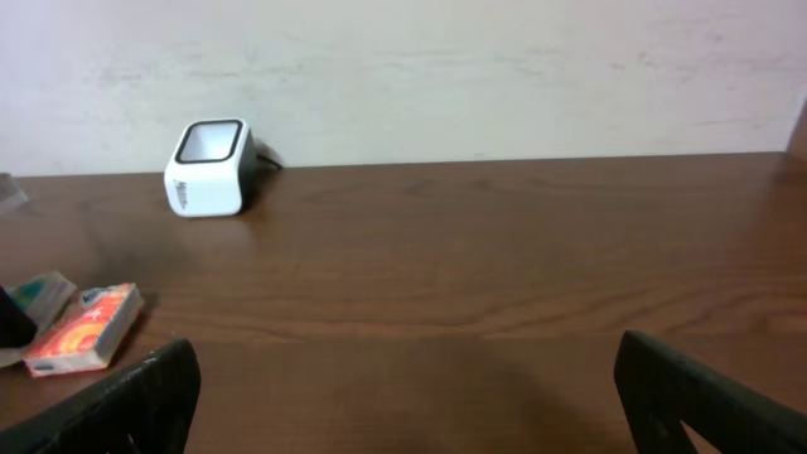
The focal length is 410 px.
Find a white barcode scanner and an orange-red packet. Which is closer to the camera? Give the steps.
White barcode scanner: at (211, 168), depth ≈ 47.3 cm
Orange-red packet: at (77, 346), depth ≈ 29.0 cm
Depths: 29.0 < 47.3
Closer to the camera: orange-red packet
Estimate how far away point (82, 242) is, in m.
0.463
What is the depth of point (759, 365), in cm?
28.2
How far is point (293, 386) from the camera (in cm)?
28.6
